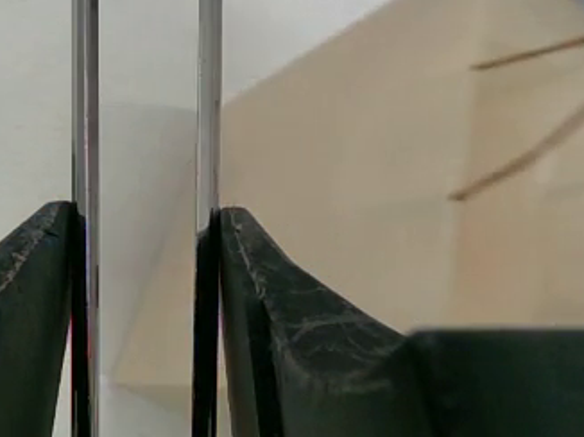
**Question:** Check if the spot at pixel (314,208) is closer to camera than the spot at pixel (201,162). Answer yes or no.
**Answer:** yes

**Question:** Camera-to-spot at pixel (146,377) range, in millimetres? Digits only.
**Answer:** 521

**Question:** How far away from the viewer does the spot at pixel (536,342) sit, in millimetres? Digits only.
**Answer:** 37

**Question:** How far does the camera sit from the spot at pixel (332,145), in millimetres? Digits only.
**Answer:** 421

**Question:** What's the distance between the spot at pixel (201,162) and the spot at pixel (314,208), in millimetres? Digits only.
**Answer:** 184

